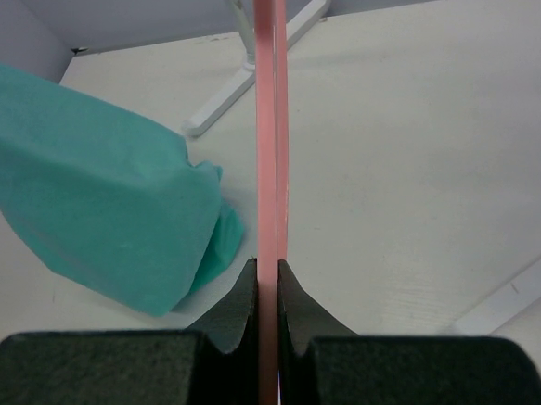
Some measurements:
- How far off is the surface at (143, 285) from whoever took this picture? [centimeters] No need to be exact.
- 47 centimeters or so.
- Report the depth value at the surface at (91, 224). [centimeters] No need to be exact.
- Approximately 41 centimeters.
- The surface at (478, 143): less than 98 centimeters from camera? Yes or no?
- yes
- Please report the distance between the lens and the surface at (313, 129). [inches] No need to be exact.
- Close to 23 inches.
